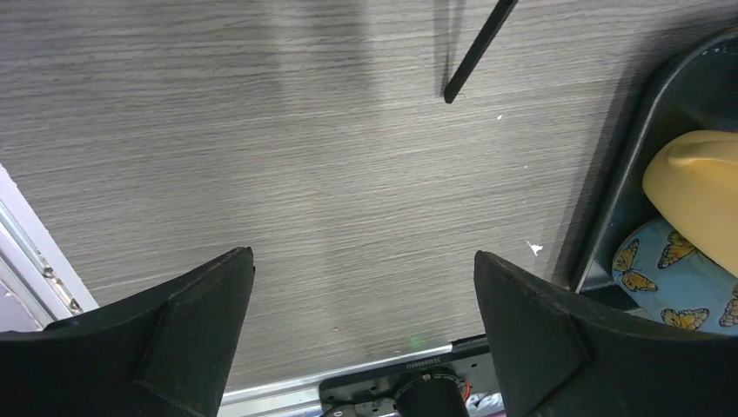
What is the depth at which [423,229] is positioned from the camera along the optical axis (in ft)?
0.877

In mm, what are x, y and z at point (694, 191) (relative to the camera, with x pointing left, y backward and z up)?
(-204, -233, 12)

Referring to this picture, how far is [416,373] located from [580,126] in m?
0.251

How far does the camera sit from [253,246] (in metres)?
0.245

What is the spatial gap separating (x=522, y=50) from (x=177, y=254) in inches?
9.41

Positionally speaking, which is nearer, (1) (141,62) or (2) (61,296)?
(1) (141,62)

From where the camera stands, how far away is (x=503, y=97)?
0.221 metres

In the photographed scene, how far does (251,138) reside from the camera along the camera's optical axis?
8.07 inches

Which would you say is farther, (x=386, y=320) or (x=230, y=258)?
(x=386, y=320)

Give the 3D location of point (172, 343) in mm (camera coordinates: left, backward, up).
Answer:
(46, -89, -31)

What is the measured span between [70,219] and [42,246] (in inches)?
1.06

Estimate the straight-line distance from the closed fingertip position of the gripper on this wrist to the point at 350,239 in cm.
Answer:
11.0

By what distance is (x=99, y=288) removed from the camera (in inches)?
9.45

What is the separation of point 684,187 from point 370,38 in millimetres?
220

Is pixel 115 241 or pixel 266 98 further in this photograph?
pixel 115 241

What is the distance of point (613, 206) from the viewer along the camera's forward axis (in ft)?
0.884

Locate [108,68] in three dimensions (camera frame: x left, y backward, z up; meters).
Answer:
(0.121, -0.172, 0.066)

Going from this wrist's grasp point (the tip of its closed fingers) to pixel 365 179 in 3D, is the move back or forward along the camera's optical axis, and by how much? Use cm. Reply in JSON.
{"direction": "forward", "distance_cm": 8.5}

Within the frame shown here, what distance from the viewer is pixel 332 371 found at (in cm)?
34.1

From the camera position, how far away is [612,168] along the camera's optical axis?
0.266 m

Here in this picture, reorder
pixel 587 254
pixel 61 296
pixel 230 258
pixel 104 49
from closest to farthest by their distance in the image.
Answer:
1. pixel 230 258
2. pixel 104 49
3. pixel 61 296
4. pixel 587 254

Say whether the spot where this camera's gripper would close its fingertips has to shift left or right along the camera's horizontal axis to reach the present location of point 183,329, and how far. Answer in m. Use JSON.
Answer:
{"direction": "left", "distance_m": 0.044}

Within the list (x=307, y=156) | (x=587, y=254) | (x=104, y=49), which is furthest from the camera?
(x=587, y=254)

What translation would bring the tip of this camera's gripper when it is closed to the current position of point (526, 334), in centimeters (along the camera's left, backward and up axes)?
(-4.4, 5.0, -1.5)

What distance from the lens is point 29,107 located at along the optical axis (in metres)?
0.175

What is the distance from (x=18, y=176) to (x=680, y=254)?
1.388 ft

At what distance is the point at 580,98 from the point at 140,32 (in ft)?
0.797
